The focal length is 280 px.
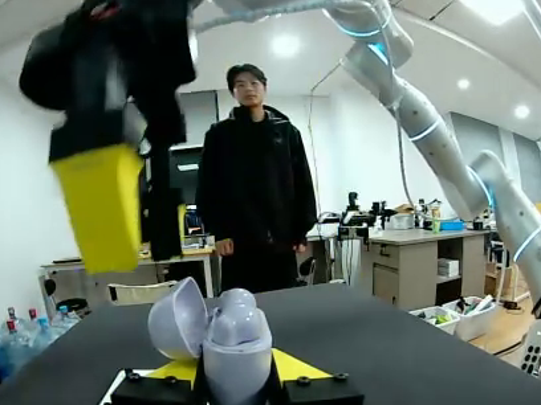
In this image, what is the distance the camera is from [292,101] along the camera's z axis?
3313 mm

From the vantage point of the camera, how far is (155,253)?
0.17 meters

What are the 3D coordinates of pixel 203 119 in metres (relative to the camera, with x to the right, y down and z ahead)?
(-0.741, -0.973, 3.065)

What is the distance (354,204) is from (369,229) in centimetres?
24.3

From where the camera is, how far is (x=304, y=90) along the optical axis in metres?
3.23

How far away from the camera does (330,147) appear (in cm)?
329.6

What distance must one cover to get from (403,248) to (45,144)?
340.6 cm

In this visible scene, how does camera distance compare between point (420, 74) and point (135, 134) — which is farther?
point (420, 74)

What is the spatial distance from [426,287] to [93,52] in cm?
207.4

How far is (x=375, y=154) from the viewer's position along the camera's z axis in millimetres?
3145

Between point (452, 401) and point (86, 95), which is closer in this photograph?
point (86, 95)

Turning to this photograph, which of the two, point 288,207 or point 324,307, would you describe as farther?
point 288,207

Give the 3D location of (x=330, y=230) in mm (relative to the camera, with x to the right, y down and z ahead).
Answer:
(576, 259, 2610)

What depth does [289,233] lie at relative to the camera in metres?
1.21

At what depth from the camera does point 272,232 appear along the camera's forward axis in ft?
3.87

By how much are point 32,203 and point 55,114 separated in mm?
1150

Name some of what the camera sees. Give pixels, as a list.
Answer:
- case (238, 351)

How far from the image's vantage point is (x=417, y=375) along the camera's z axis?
24.8 cm
